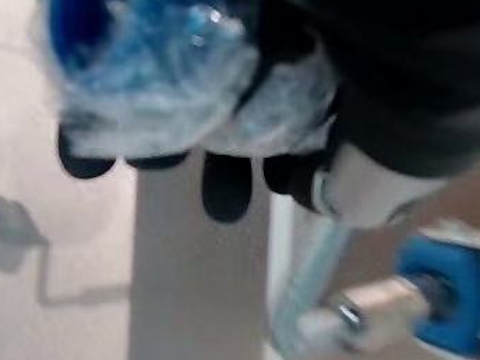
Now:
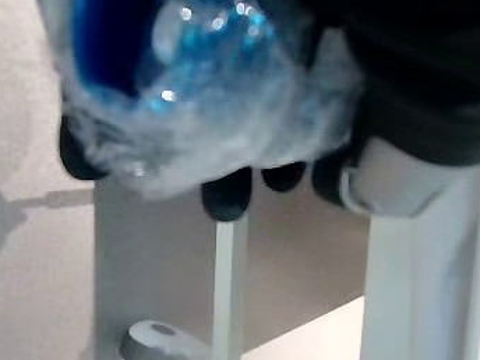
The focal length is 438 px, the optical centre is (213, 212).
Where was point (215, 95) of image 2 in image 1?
moved
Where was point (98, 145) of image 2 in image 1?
moved
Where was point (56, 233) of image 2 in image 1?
[90, 337]
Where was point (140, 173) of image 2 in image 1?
moved
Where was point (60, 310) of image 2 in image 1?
out of view
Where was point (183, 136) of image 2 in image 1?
moved
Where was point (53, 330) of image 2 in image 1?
out of view
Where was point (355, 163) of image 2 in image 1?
on the gripper
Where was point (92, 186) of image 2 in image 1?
[132, 283]
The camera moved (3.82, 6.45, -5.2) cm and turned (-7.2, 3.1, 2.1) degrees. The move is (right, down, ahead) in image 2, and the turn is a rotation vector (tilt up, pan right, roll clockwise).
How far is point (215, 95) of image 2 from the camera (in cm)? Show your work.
Same point in image 1: it moved, so can't triangulate
Estimated depth ≈ 7.9 cm
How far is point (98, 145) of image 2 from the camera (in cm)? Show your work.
Same point in image 1: it moved, so can't triangulate
Estimated depth ≈ 7.9 cm
